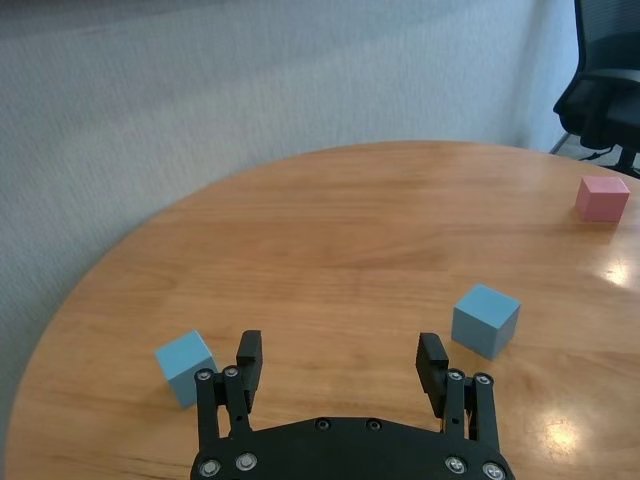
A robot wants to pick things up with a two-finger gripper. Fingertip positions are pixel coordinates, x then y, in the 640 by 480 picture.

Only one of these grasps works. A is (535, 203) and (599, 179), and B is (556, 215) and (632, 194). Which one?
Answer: B

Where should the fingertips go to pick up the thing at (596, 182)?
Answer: [[566, 206], [632, 207]]

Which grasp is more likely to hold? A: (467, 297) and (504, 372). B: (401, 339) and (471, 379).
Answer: A

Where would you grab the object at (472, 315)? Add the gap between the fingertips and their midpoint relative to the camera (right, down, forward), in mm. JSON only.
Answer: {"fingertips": [[419, 320], [555, 342]], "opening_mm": 85, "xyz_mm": [113, 58, 262]}

